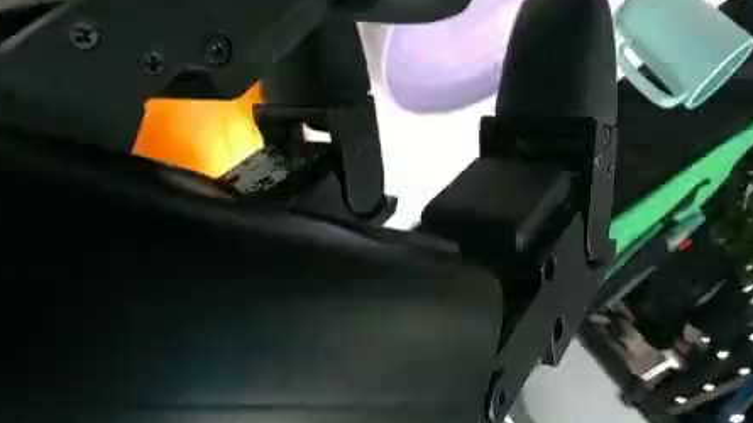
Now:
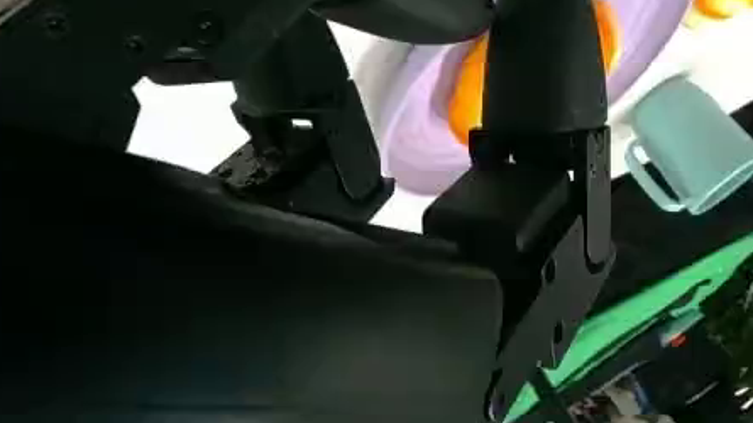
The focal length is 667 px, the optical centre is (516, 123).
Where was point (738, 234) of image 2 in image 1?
[732, 131]
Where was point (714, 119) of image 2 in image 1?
[699, 12]
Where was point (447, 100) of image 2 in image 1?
hidden
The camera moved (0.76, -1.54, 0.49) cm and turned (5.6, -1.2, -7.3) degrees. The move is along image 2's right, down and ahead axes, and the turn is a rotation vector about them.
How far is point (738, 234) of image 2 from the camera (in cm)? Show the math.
Same point in image 1: (732, 131)
Lens distortion: small
Corrected for the turn = (732, 131) rotated by (-5.6, 1.2, 7.3) degrees = (742, 225)
Parallax in y = 225 − 234 = -9 px, too small to triangulate
Depth by eye ≈ 104.4 cm
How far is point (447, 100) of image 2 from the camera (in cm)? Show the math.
Same point in image 1: hidden, so can't triangulate
Depth by eye ≈ 34.3 cm
